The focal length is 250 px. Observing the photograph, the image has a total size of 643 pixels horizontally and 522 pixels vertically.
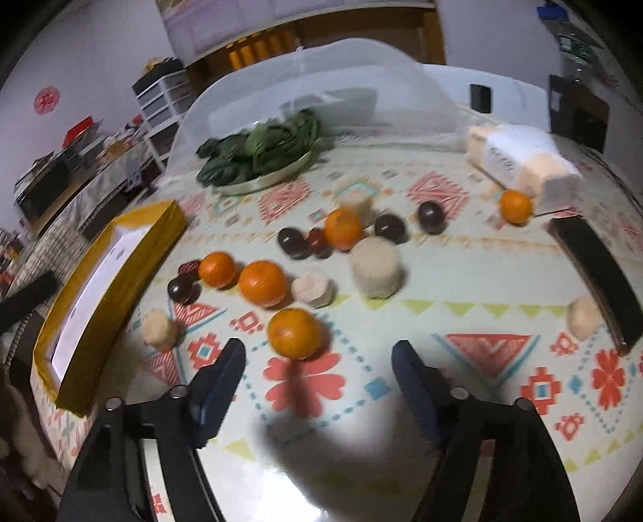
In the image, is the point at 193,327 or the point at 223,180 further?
the point at 223,180

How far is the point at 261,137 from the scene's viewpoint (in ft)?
0.994

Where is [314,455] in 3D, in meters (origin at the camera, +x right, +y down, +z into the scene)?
(-0.002, 0.101, 0.114)

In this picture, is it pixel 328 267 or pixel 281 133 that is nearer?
pixel 328 267

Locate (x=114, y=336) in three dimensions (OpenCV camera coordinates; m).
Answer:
(-0.230, 0.067, 0.204)

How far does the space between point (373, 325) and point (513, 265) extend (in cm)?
13.3

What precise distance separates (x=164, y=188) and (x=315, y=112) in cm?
41.4

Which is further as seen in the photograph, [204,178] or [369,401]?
[204,178]

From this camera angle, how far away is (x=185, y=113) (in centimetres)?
107.7

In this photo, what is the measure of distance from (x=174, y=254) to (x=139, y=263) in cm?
5.0

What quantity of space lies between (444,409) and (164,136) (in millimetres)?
1798

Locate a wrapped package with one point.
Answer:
(522, 160)

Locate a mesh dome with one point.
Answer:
(321, 80)

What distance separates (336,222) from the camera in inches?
7.50

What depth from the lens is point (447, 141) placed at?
284mm

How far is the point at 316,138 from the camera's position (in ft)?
1.088

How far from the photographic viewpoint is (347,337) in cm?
16.0

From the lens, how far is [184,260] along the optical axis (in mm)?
264

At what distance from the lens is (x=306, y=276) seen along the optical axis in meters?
0.178
